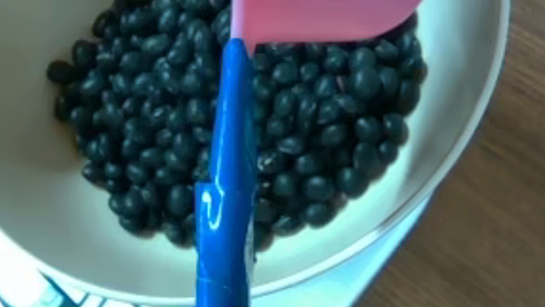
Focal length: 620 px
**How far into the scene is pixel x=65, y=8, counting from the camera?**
23.1 cm

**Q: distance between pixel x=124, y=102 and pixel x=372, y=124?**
8.9 cm

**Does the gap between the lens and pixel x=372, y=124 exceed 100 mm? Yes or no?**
yes

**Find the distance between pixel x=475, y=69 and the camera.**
16.6 cm

